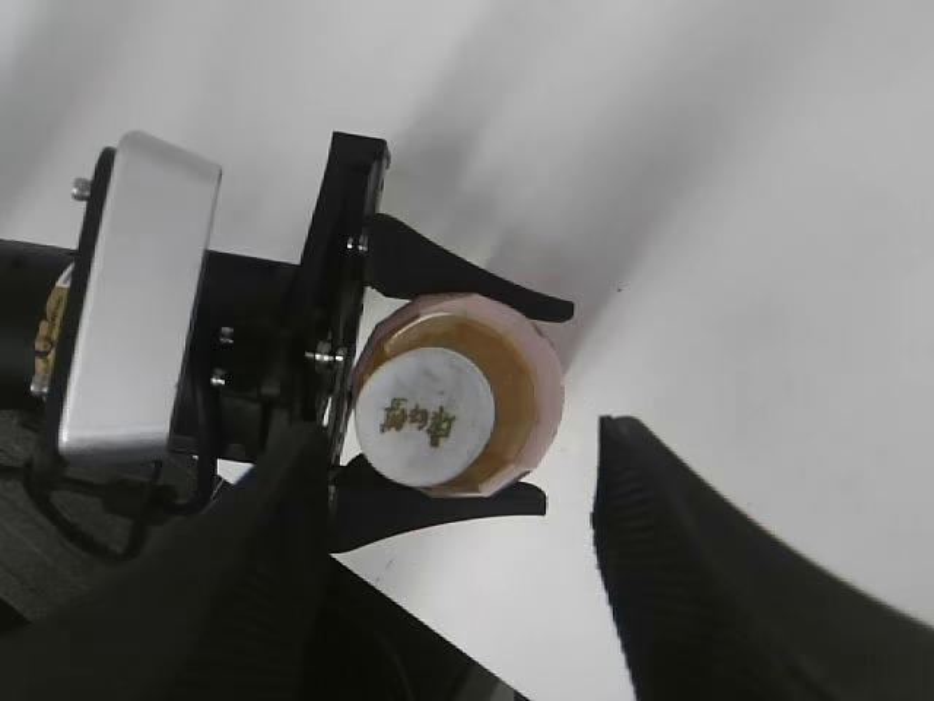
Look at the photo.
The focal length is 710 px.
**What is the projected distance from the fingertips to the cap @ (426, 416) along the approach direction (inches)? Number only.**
1.5

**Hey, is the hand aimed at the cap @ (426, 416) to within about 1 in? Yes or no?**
Yes

